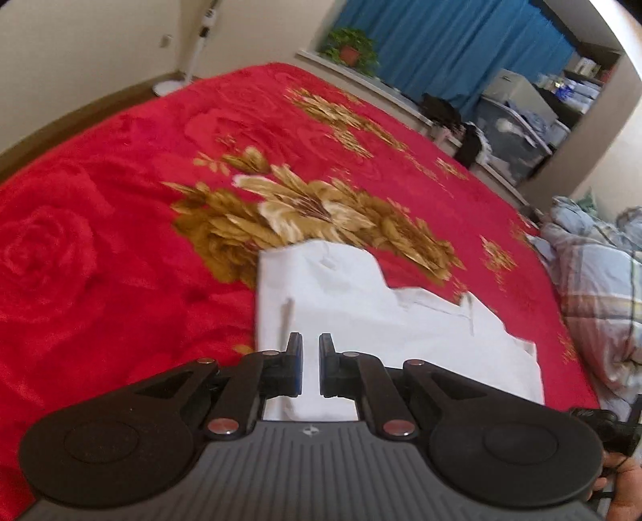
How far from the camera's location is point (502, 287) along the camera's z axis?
2.002 feet

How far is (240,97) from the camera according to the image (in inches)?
23.80

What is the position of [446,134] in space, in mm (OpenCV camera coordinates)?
(864, -868, 1667)

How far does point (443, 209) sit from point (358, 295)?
553 millimetres

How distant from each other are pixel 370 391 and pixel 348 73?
1.960 meters

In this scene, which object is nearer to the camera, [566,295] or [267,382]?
[267,382]

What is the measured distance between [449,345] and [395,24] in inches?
97.27

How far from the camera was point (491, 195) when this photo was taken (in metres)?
1.324

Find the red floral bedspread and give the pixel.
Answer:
(120, 241)

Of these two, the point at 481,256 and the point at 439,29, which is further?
the point at 439,29

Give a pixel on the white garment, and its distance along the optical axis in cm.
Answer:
[361,305], 30.5 cm

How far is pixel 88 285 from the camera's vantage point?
0.193 m

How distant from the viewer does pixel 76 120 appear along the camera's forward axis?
3.099 ft

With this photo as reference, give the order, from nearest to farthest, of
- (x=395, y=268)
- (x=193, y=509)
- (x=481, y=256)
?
(x=193, y=509), (x=395, y=268), (x=481, y=256)

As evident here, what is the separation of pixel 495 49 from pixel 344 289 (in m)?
2.679

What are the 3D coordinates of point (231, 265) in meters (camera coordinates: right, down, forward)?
(-0.080, -0.002, 0.287)

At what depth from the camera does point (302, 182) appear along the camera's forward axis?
0.462 meters

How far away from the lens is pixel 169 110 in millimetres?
435

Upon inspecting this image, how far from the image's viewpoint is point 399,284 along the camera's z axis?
401mm
